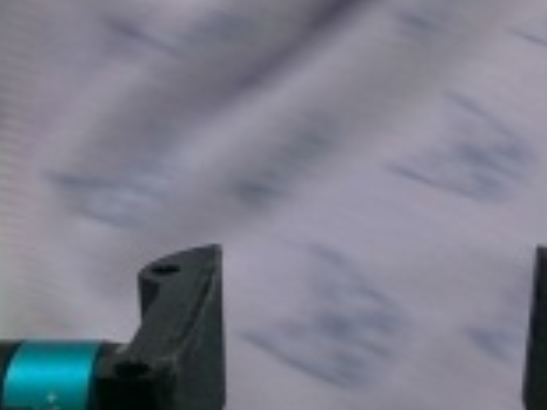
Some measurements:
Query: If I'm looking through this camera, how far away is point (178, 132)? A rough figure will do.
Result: Approximately 18 cm.
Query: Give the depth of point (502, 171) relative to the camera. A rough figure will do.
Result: About 17 cm.
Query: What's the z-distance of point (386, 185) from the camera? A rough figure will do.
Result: 17 cm from the camera.
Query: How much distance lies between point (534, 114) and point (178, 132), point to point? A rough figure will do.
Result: Estimated: 8 cm.
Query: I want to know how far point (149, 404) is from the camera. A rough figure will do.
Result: It's 7 cm away.
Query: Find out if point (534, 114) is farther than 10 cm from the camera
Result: Yes
